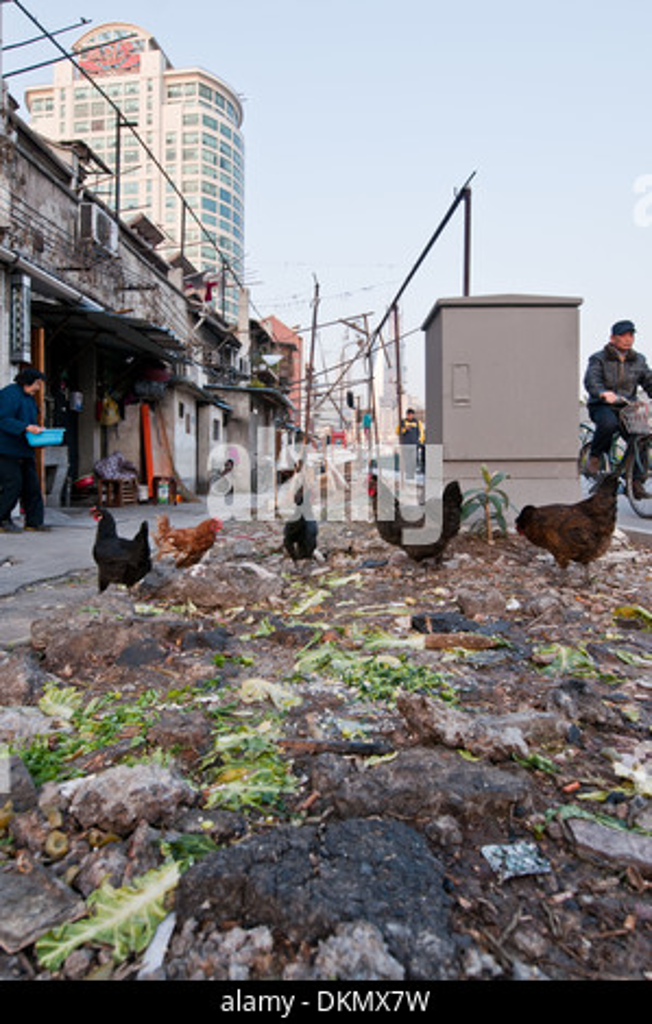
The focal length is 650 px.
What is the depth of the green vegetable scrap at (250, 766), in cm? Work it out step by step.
Edge pixels: (203, 766), (291, 766)
Actual size: about 23.9 cm
Size in pixels = 291 - 203 = 88 px
Distance = focal length * actual size / size in pixels = 650 * 23.9 / 88 = 176.5 cm
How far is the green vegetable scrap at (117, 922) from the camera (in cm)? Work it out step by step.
Edge pixels: (39, 966), (179, 865)
Actual size: about 31.8 cm
Size in pixels = sqrt((179 - 39)^2 + (966 - 865)^2) = 173 px
Distance = focal length * actual size / size in pixels = 650 * 31.8 / 173 = 119.5 cm
